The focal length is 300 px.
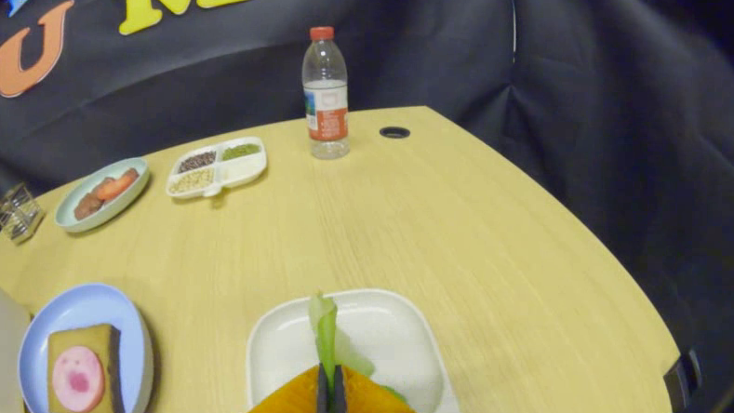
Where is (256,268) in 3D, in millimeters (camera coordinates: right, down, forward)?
(-113, 71, 285)

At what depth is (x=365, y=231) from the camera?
331 millimetres

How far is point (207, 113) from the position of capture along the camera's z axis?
0.64 meters

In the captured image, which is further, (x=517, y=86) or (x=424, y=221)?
(x=517, y=86)

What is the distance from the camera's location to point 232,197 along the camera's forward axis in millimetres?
389

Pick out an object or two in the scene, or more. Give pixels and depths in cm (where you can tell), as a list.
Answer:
- white tray [391, 317]: 23.0 cm
- blue plate [129, 336]: 18.1 cm
- bread [86, 371]
- greens [324, 326]
- bench [465, 215]: 35.1 cm

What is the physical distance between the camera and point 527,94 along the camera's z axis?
71.7cm

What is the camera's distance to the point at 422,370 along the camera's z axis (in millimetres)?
188

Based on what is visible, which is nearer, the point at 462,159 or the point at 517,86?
the point at 462,159

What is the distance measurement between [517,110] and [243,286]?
2.883 ft

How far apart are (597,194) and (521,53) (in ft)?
1.62

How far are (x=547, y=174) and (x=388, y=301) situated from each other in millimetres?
748

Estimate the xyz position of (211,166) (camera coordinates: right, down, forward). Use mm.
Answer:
(-244, -79, 429)

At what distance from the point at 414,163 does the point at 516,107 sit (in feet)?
1.86

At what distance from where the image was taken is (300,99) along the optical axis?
0.72 meters

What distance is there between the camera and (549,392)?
159 millimetres

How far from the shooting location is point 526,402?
0.511 ft
